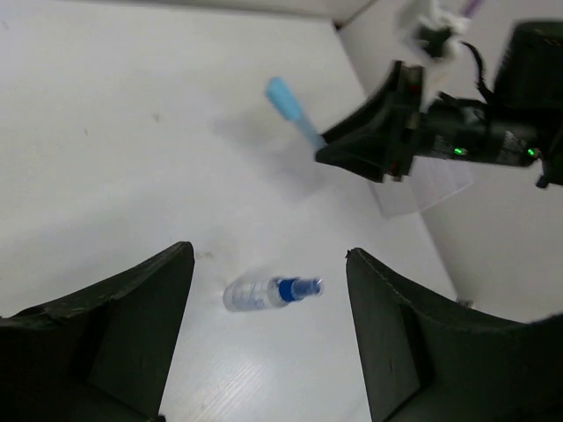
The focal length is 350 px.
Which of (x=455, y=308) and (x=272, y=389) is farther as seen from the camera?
(x=272, y=389)

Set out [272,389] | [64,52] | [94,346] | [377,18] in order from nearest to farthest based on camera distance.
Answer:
1. [94,346]
2. [64,52]
3. [272,389]
4. [377,18]

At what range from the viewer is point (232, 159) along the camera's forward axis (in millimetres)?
454

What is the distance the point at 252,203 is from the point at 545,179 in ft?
1.02

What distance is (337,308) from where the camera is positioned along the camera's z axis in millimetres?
513

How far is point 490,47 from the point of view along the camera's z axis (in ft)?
2.12

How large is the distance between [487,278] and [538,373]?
0.90 metres

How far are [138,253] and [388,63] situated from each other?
2.271 ft

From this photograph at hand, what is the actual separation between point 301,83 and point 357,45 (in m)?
0.29

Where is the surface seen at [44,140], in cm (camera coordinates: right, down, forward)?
(-21.4, -6.7, 30.9)

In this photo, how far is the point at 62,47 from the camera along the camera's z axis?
343 millimetres

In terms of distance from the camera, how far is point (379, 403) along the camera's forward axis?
9.7 cm

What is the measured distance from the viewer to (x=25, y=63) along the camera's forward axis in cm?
31.6

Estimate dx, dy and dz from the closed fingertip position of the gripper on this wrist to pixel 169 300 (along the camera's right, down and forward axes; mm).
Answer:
(-33, 14, -29)

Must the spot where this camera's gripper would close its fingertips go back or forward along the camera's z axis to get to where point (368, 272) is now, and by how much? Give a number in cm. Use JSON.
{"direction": "back", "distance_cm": 3.9}

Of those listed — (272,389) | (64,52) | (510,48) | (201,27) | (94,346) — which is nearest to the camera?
(94,346)

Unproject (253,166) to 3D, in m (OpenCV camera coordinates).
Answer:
(-0.038, -0.066, 0.477)

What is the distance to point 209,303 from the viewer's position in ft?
1.24

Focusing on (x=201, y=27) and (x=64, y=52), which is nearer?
(x=64, y=52)

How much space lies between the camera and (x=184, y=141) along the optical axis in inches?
16.21

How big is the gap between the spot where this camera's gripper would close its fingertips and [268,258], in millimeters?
304

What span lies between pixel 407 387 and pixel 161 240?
322mm

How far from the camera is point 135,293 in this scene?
0.306 feet

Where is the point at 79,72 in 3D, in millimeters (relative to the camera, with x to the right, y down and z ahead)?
(-205, -144, 347)

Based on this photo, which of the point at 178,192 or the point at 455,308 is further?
the point at 178,192

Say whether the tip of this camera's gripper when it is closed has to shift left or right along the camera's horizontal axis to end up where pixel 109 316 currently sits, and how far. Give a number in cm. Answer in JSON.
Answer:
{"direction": "left", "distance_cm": 3.4}

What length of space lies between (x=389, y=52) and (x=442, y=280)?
52.5 centimetres
